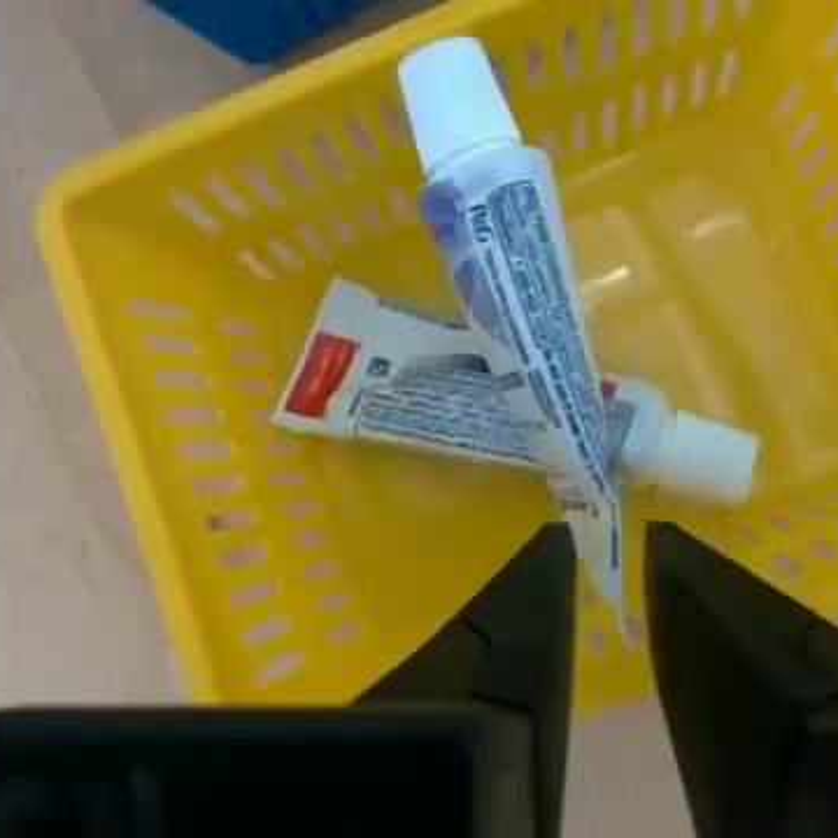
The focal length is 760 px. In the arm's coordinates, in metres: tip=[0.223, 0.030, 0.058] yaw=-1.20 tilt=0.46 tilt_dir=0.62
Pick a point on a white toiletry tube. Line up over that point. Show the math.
White toiletry tube: pixel (489, 201)
Spot straight below the gripper: (606, 545)
Error right in the picture ~ -0.017 m
Error up in the picture ~ 0.053 m
Picture right, in the arm's axes = (cos(yaw), sin(yaw)) = (cos(-1.20), sin(-1.20)) = (0.362, -0.932)
Picture up, in the arm's axes = (-sin(yaw), cos(yaw)) = (0.932, 0.362)
Move = error right * picture right + error up * picture up = -0.017 * (0.362, -0.932) + 0.053 * (0.932, 0.362) = (0.043, 0.035) m
New position = tip + move = (0.223, 0.030) + (0.043, 0.035) = (0.266, 0.065) m
Length of the move = sqrt(0.043**2 + 0.035**2) = 0.055 m
Lined up before the move (within 0.02 m)? 0.055 >= 0.02, so no
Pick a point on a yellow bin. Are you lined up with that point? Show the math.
Yellow bin: pixel (832, 280)
Spot straight below the gripper: (606, 545)
Error right in the picture ~ 0.048 m
Error up in the picture ~ 0.055 m
Picture right, in the arm's axes = (cos(yaw), sin(yaw)) = (cos(-1.20), sin(-1.20)) = (0.362, -0.932)
Picture up, in the arm's axes = (-sin(yaw), cos(yaw)) = (0.932, 0.362)
Move = error right * picture right + error up * picture up = 0.048 * (0.362, -0.932) + 0.055 * (0.932, 0.362) = (0.069, -0.025) m
New position = tip + move = (0.223, 0.030) + (0.069, -0.025) = (0.292, 0.005) m
Length of the move = sqrt(0.069**2 + (-0.025)**2) = 0.073 m
Lined up (within 0.02 m)? 0.073 >= 0.02, so no
